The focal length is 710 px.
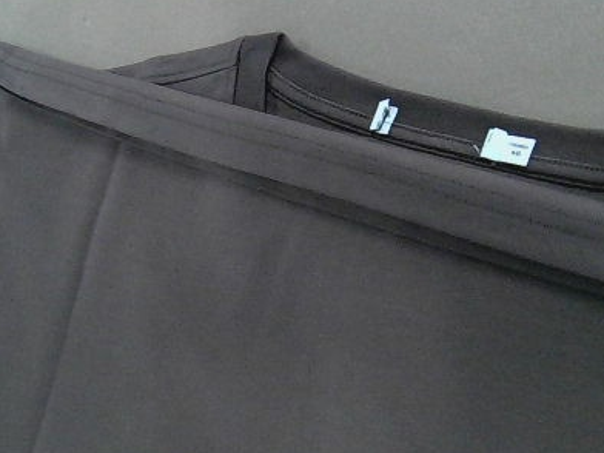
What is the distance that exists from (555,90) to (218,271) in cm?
16.6

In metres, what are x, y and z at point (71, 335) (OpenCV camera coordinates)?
(-0.118, 0.056, 0.359)

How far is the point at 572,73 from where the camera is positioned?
296 millimetres

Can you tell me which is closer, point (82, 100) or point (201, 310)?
point (201, 310)

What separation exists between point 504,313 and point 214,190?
0.471 feet

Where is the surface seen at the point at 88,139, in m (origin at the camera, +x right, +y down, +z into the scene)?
(-0.111, -0.045, 0.369)

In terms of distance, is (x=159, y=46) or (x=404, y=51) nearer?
(x=404, y=51)

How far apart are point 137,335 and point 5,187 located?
11.6 centimetres

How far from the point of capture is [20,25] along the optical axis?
39.4 cm

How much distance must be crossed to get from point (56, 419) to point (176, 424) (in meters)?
0.070

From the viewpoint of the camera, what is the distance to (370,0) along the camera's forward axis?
32.9cm

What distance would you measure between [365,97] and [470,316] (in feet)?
0.352

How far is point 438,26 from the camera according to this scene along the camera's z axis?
1.040 ft

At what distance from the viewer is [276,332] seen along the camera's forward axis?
0.323 m

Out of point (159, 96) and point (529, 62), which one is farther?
point (159, 96)

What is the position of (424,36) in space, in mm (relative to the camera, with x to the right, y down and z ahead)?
(53, -82, 318)

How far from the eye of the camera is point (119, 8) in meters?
0.372

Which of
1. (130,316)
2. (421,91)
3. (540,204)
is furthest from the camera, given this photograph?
(130,316)

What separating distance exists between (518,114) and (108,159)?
198 millimetres

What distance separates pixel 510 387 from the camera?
289 millimetres

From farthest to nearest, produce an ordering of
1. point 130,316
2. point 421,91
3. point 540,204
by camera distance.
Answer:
point 130,316 > point 421,91 > point 540,204

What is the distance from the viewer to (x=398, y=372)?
0.304m

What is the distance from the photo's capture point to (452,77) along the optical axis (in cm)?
31.3
